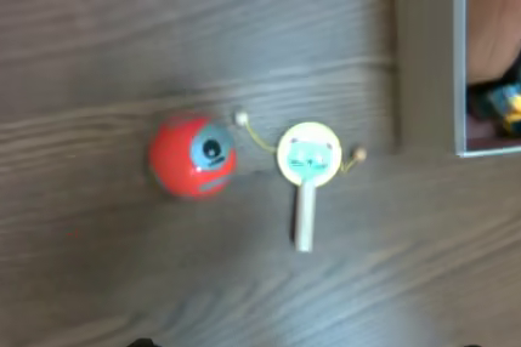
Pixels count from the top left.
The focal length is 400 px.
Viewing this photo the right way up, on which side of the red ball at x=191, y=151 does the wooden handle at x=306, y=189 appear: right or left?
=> Right.
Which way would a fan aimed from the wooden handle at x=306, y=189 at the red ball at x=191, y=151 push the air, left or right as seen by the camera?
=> Left.
